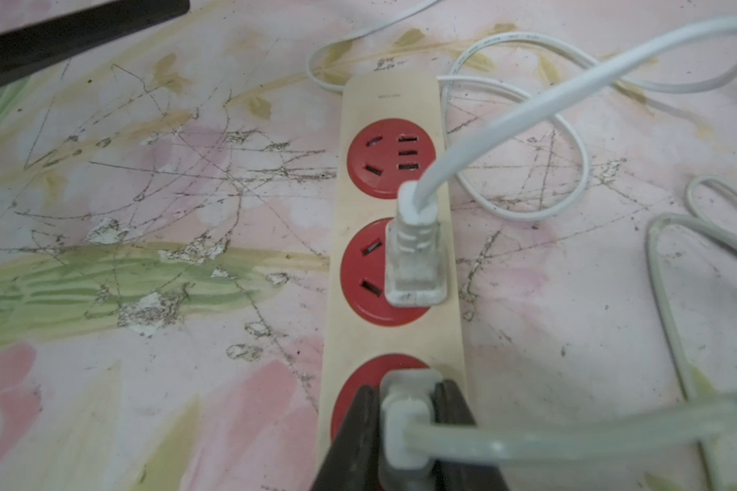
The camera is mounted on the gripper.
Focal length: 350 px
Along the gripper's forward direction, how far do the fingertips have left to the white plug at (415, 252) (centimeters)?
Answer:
1.7 centimeters
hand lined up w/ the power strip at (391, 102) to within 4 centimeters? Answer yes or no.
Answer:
no
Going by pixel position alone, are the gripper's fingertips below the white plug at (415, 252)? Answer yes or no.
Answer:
yes
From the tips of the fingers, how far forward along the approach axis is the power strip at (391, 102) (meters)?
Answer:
0.101 meters
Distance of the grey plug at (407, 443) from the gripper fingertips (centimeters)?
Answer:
2.2 centimeters
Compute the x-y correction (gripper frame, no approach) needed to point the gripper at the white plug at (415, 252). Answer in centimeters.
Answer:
0.3 centimeters to the right and 3.3 centimeters up
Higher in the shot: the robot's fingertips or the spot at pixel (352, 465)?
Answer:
the robot's fingertips
